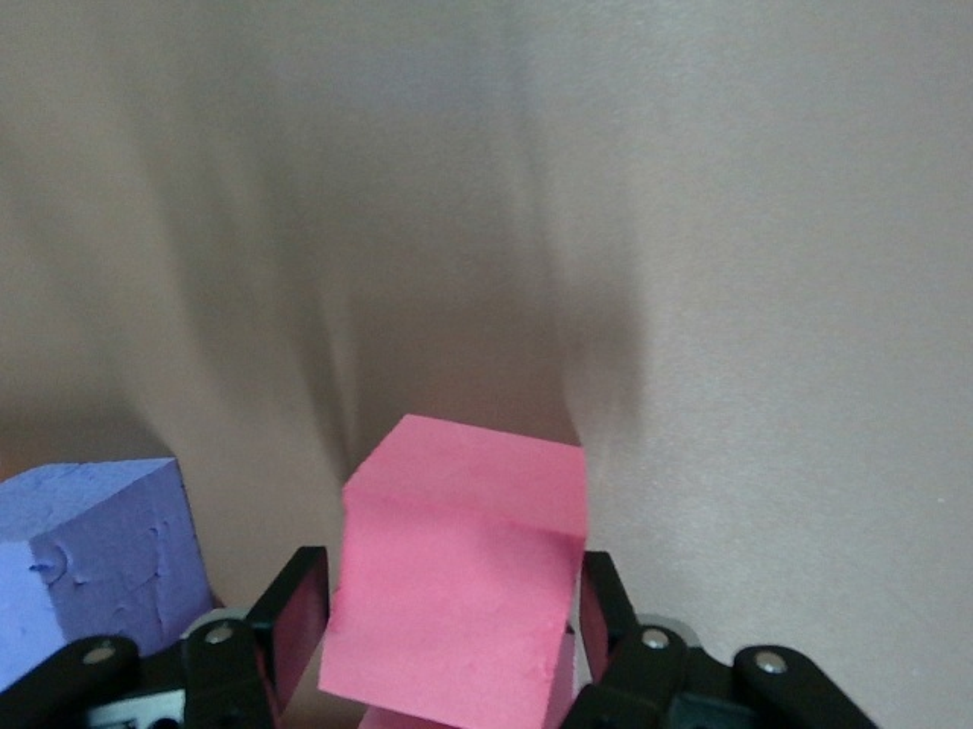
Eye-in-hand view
To grasp the purple cube at pixel (99,564), the jaws have to slide left.
The tool-frame vertical offset from the gripper line to the purple cube at pixel (99,564) comes out to 0.2 centimetres up.
To be level with the purple cube at pixel (99,564), the gripper must still advance 1.4 centimetres.
